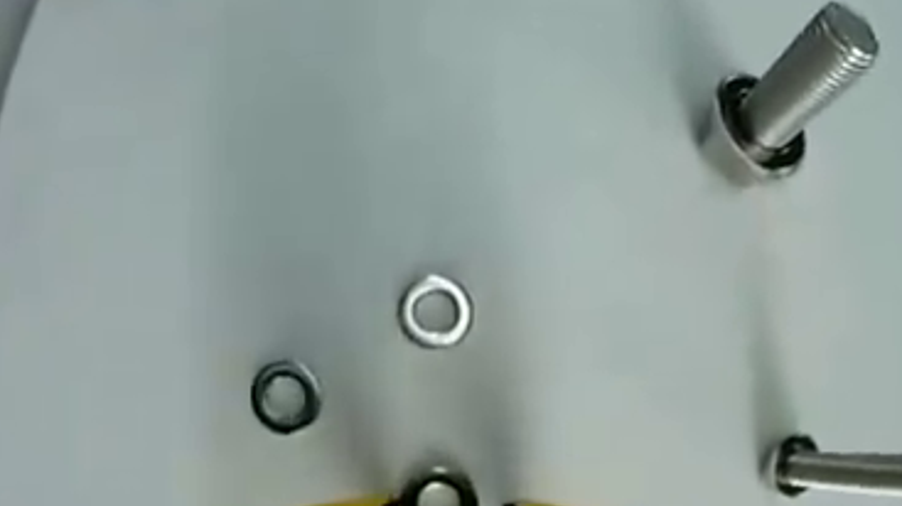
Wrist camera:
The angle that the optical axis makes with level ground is 72°.
